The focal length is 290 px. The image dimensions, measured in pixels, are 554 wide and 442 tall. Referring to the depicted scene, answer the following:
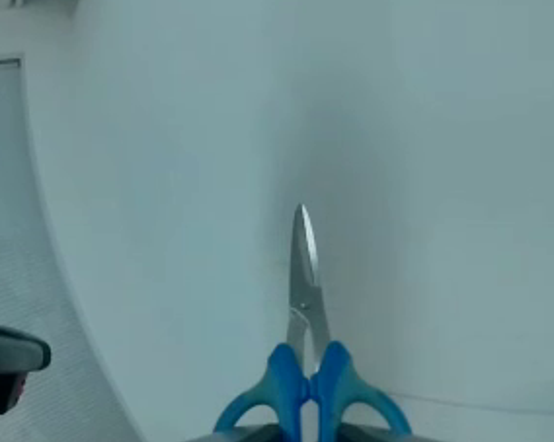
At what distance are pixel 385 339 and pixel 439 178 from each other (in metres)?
0.29

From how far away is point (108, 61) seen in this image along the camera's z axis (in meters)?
1.02

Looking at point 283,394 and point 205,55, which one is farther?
point 205,55

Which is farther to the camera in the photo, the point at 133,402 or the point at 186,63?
the point at 133,402

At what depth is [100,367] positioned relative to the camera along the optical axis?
1.18m

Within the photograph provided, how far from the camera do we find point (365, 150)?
44.0 centimetres

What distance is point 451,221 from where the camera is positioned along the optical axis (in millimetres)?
364

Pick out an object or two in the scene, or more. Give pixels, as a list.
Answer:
- scissors (309, 374)

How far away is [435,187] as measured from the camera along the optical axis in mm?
373

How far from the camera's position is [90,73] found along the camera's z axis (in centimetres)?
116.5

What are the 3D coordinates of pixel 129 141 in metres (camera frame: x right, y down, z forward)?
(-0.517, -0.292, 1.014)

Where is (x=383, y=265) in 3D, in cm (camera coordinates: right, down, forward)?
(17.2, 6.9, 45.2)

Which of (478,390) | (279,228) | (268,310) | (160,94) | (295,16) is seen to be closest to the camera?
(478,390)

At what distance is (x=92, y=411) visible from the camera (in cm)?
110.6

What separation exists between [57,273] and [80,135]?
59.4 centimetres

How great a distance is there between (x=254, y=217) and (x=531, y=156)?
1.683ft

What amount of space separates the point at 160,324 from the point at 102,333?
1.248ft

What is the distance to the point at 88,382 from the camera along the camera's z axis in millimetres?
1126
